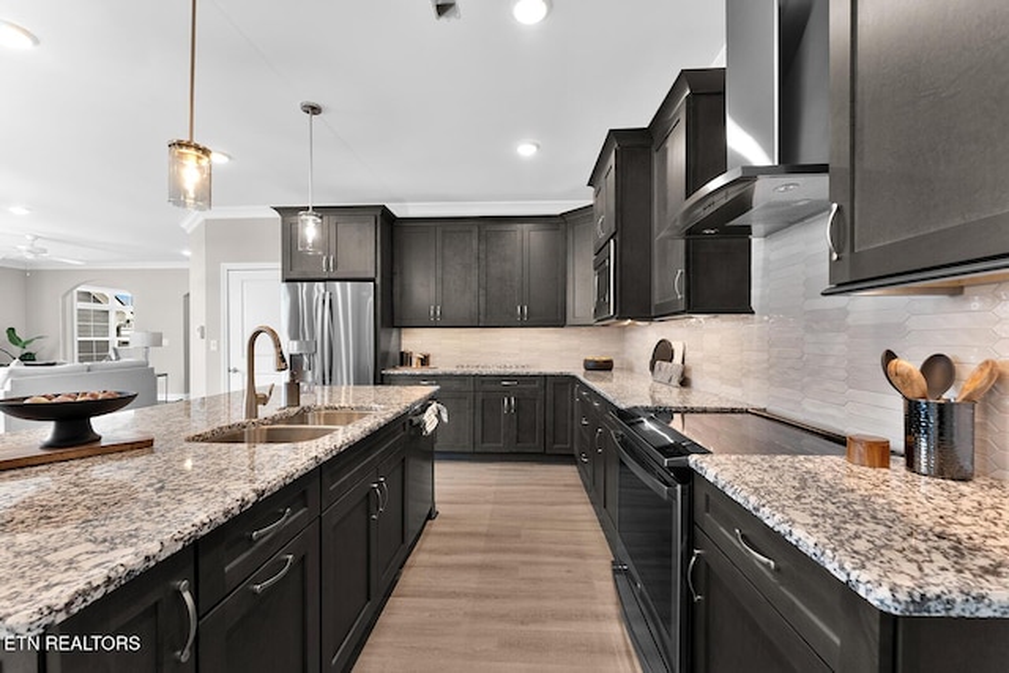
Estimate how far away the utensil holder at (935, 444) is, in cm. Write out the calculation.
Opposite edges: (943, 398), (943, 479)
True span ≈ 19.8 cm
Apparent span = 479 - 398 = 81 px
Focal length ≈ 460 px
Depth = focal length * true span / apparent span = 460 * 19.8 / 81 = 112.4 cm
